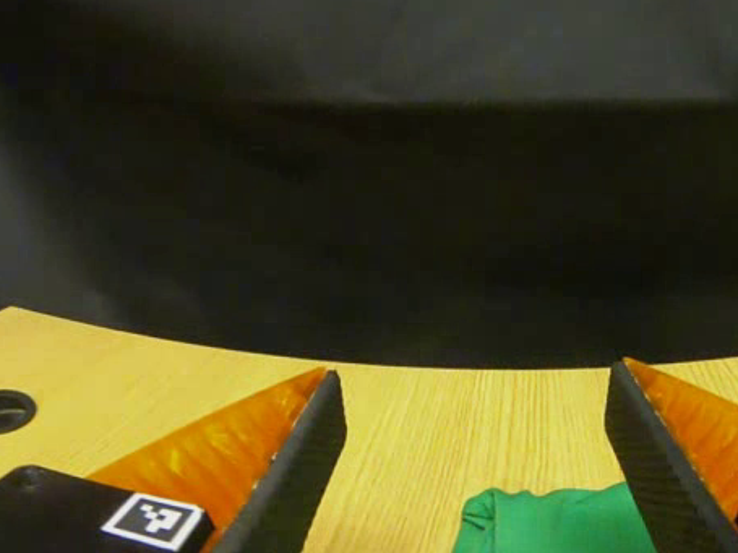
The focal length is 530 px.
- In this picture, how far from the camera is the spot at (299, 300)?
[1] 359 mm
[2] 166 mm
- 1
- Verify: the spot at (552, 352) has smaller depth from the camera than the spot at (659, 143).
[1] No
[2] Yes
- 1
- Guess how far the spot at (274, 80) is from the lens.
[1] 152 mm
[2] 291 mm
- 2
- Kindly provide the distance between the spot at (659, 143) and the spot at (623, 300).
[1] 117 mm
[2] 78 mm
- 1
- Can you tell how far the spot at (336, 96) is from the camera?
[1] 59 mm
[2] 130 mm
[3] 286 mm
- 3
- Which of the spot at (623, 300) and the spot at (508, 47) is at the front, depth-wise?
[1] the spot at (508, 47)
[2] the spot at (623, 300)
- 1
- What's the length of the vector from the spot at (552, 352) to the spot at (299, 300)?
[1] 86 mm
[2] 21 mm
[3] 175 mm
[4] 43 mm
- 3
